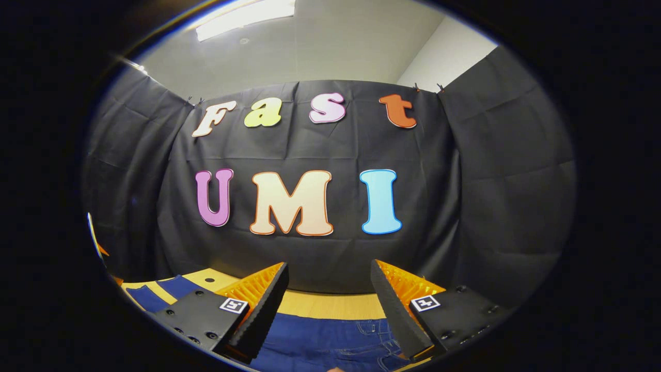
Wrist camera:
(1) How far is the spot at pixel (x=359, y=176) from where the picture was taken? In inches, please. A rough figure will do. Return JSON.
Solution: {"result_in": 25}
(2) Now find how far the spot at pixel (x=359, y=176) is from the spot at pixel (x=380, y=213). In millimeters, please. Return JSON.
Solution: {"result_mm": 187}
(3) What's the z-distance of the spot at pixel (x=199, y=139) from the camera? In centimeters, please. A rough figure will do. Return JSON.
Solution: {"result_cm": 66}
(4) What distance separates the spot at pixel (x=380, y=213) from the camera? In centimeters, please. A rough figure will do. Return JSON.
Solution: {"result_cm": 61}
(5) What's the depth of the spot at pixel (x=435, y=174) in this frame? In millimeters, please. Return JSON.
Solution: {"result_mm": 629}
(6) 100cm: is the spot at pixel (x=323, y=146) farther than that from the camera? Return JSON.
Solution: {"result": false}
